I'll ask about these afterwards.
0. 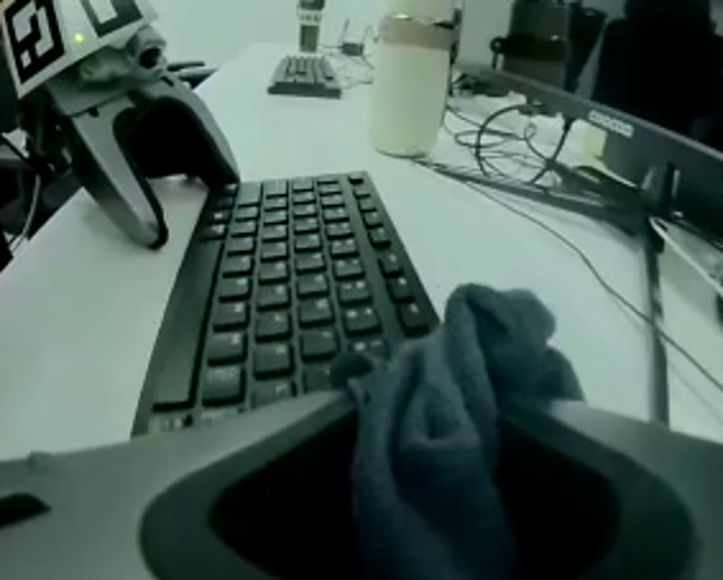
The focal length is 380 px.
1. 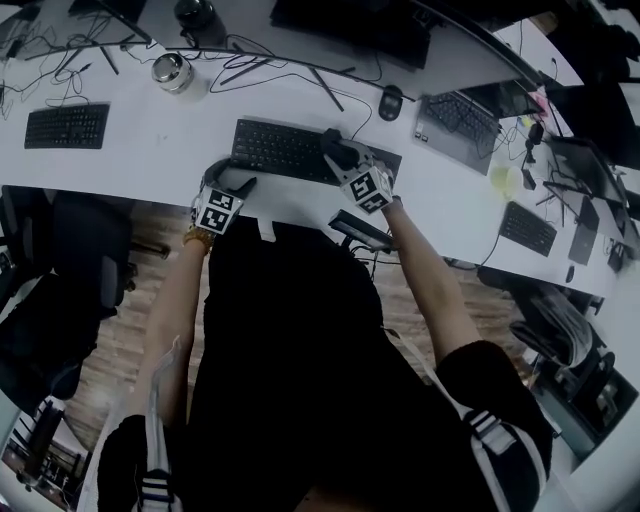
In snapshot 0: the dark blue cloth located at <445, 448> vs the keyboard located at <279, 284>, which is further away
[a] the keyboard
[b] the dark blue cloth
a

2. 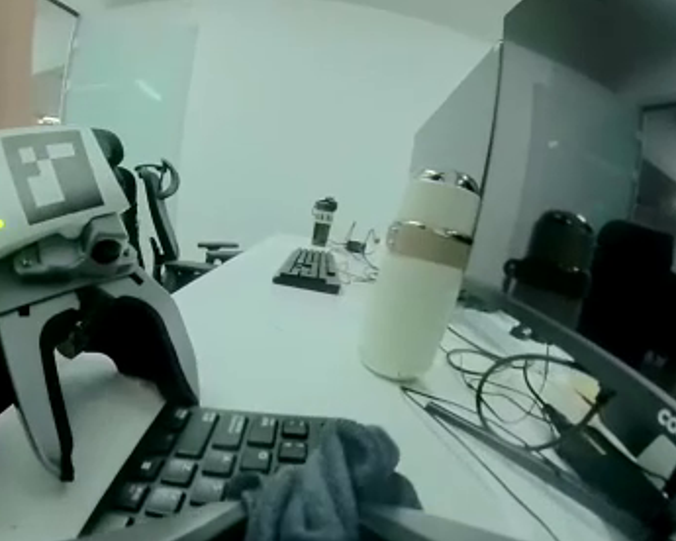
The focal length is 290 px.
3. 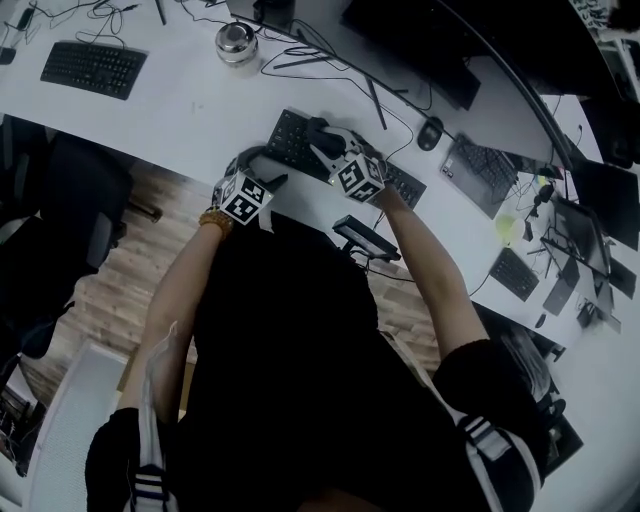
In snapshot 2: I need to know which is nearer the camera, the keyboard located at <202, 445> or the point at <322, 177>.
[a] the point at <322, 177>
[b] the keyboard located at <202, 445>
b

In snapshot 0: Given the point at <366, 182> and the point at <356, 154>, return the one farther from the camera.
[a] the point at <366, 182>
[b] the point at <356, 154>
b

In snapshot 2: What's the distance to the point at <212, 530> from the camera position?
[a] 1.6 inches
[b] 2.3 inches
b

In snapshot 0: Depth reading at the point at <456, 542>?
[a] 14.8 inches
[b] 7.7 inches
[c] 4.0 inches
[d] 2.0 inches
c

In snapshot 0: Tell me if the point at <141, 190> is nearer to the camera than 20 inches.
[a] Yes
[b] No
a

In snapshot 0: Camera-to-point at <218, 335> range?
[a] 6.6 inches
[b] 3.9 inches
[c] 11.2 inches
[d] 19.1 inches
a

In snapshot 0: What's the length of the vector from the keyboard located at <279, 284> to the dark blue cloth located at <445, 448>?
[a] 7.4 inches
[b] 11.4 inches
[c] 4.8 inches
c

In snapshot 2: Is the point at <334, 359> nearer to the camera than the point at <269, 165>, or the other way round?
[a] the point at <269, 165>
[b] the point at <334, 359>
b

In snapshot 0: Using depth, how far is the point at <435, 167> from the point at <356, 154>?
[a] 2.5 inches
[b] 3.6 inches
b

